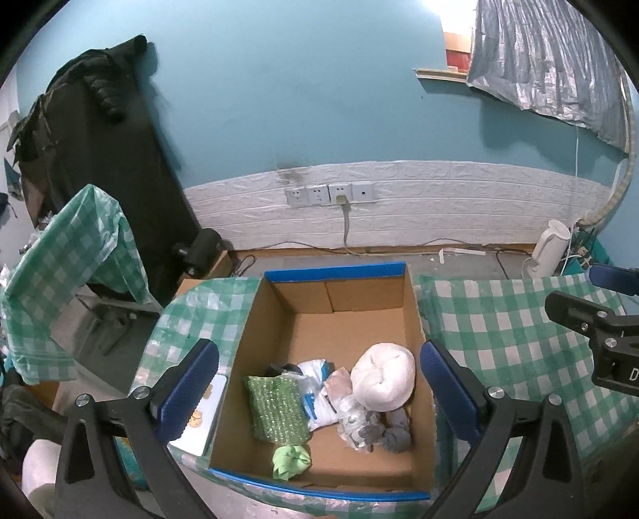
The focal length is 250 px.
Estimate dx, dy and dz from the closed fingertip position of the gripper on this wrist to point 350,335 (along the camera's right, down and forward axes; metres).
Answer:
(0.054, 0.076, 0.264)

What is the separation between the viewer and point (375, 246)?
102.7cm

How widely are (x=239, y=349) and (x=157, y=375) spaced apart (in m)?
0.266

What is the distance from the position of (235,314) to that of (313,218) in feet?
1.986

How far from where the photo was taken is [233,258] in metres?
1.188

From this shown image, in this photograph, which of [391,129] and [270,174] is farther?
[270,174]

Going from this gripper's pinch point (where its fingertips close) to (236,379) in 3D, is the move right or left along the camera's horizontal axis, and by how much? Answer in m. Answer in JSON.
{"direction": "left", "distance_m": 0.101}

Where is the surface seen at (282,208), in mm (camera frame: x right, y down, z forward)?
(-144, -247, 971)

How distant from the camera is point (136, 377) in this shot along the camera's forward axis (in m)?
0.367

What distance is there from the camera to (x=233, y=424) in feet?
0.789

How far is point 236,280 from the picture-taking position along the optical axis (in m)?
0.516

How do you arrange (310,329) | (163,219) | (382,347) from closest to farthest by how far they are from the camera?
(382,347), (310,329), (163,219)

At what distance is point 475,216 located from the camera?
32.20 inches

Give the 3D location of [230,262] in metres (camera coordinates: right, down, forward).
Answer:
(-0.418, -0.030, 1.125)

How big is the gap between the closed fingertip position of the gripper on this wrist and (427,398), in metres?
0.169

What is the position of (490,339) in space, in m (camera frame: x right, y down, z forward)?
(0.290, 0.119, 0.324)

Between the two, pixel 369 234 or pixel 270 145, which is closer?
pixel 270 145

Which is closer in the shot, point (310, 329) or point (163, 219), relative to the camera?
point (310, 329)

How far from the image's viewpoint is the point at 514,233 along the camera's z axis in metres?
0.818

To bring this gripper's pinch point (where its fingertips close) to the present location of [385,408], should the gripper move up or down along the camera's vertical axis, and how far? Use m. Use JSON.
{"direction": "down", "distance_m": 0.127}

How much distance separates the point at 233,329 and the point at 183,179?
0.825 metres

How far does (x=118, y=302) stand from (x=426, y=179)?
1.341 meters

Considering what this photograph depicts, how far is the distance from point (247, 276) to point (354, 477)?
97.4cm

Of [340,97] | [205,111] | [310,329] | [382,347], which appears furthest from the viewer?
[205,111]

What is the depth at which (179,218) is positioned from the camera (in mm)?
962

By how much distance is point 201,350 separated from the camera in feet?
0.294

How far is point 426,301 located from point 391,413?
20.4cm
